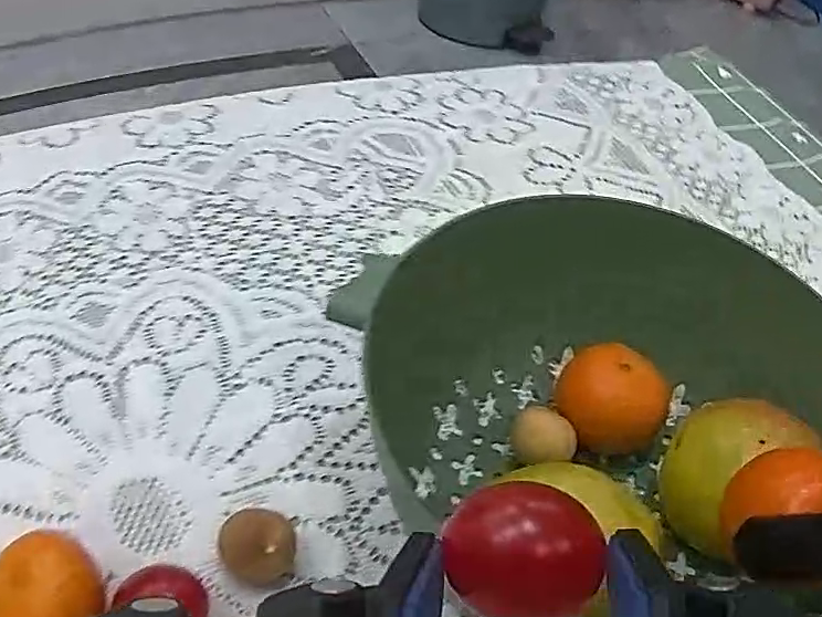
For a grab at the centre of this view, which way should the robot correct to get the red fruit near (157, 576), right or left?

left

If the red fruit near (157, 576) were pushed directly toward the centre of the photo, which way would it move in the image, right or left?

right

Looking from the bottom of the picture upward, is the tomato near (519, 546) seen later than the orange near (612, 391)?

no

